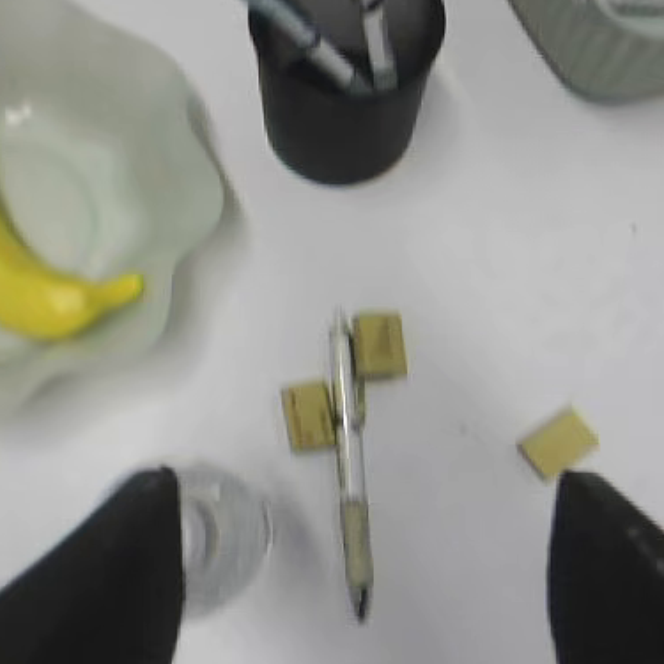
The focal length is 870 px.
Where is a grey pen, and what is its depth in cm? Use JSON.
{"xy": [342, 383], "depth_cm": 41.3}
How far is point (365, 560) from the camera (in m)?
0.394
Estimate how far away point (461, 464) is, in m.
0.410
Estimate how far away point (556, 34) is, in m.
0.421
